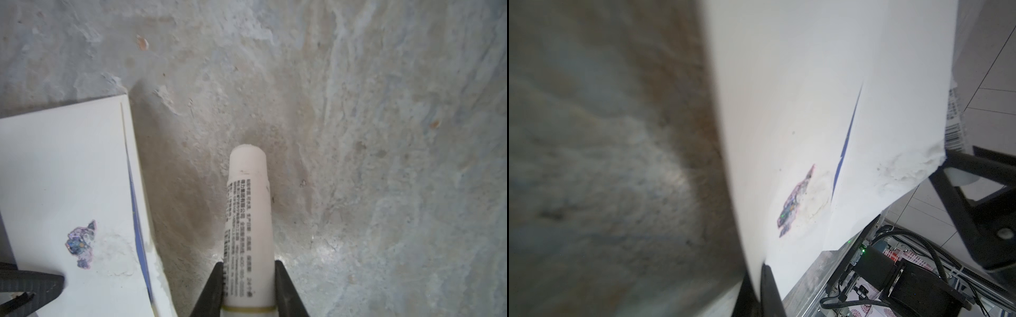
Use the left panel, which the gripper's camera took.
Q1. In this picture, how far from the camera is the glue stick at x=248, y=205?
A1. 3.5 in

Q2. How far does the camera sit from pixel x=197, y=229?
A2. 5.2 in

Q3. For my depth test, please say which of pixel x=91, y=237 and pixel x=437, y=177 is the farther object.
A3. pixel x=91, y=237

Q4. What's the distance from my viewpoint to pixel x=226, y=223?
A4. 3.6 in

Q5. Length of the straight line joining pixel x=197, y=229 and the glue stick at x=248, y=205?
A5. 2.5 in

Q6. What's the 3D distance pixel x=226, y=223 to pixel x=181, y=170?
A6. 2.4 in

Q7. Answer this for the image: pixel x=181, y=170 closer to the camera than pixel x=41, y=259? Return a boolean.
A7. true

